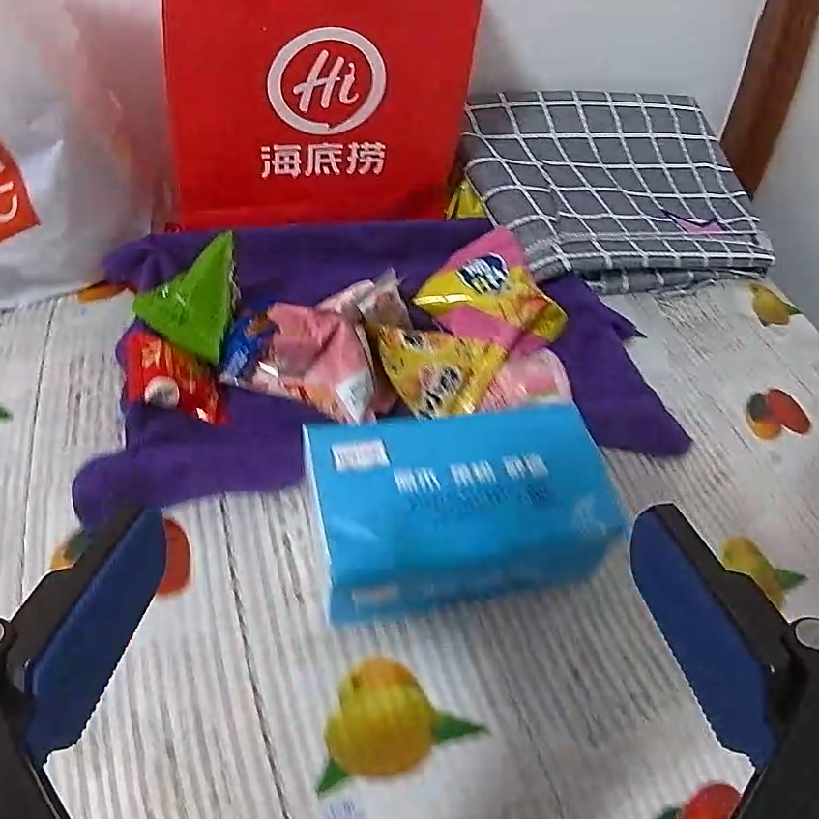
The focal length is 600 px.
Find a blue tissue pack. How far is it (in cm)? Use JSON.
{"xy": [438, 511], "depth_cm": 27.1}
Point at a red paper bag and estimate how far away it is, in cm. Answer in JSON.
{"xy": [314, 40], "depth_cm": 36.7}
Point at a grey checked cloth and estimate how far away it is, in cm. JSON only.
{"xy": [621, 188], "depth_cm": 54.3}
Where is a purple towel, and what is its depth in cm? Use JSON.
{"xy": [175, 458], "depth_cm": 29.8}
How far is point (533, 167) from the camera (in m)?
0.53
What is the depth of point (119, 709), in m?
0.23
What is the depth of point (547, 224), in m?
0.47
